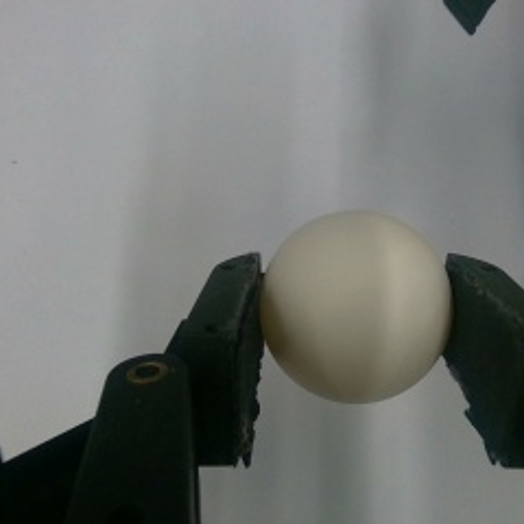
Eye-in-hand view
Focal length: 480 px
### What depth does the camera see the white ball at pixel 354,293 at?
Around 76 millimeters.

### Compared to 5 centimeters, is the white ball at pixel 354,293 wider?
No.

